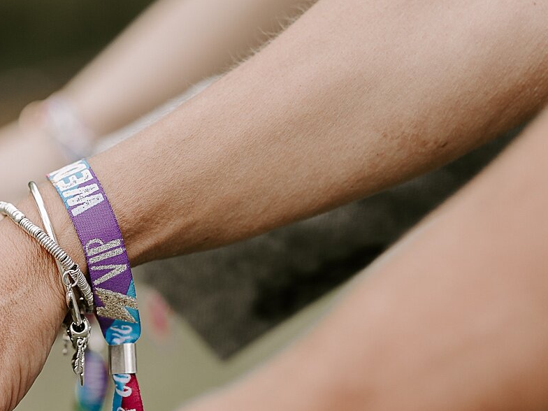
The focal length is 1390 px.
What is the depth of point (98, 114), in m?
0.718
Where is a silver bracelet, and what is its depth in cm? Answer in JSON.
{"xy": [68, 278], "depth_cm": 49.6}
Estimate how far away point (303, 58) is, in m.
0.494
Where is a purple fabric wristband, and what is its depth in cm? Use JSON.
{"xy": [101, 251], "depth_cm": 50.0}
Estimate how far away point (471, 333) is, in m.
0.351
